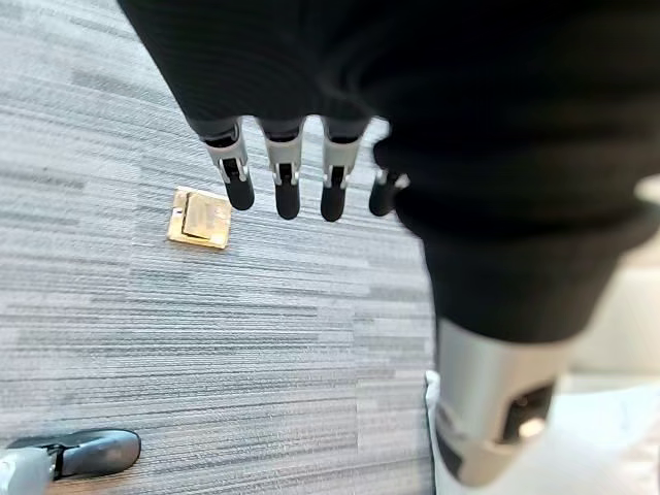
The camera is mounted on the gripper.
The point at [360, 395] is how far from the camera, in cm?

About 69.9 cm

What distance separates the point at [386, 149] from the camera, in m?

About 0.065 m

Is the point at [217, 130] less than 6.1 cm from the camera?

Nope

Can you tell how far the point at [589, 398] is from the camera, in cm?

About 56.0 cm

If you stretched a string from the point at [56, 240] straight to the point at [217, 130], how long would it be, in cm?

About 56.9 cm

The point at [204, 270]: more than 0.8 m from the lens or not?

Nope

